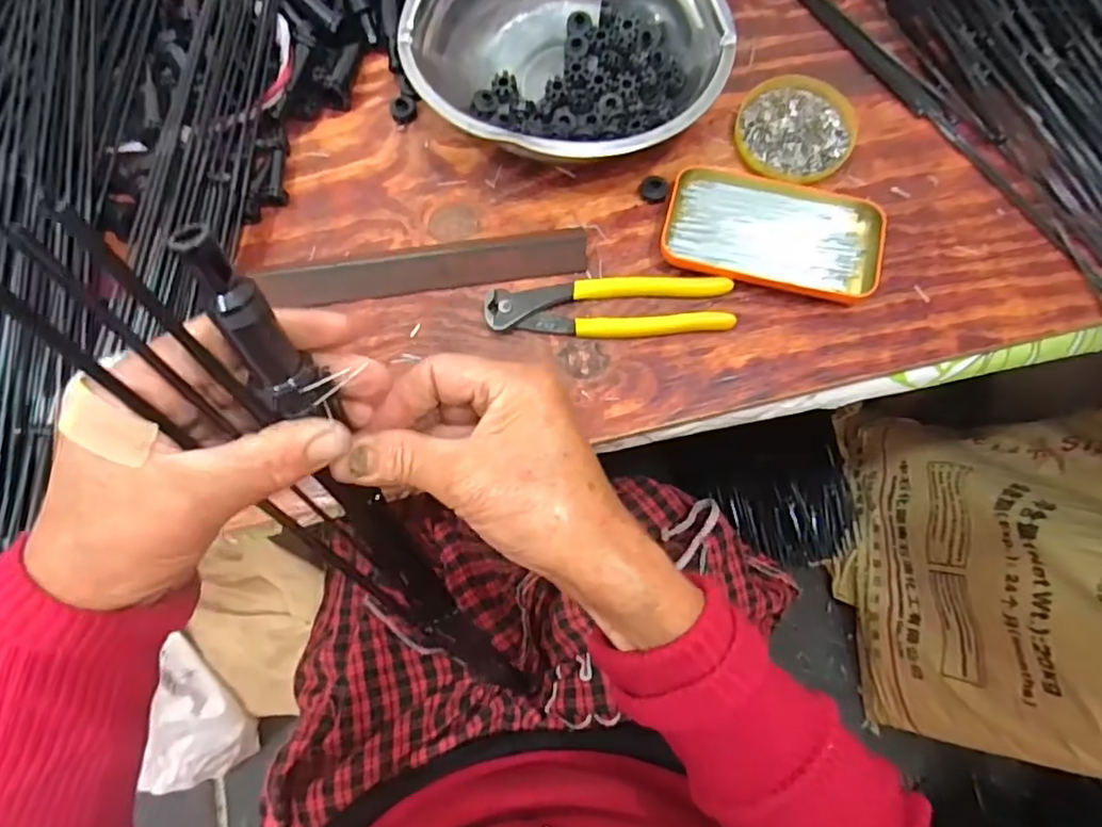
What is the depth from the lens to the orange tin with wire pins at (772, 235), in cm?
43.3
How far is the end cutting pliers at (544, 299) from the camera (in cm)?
42.3
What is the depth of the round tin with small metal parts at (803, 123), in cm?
45.9
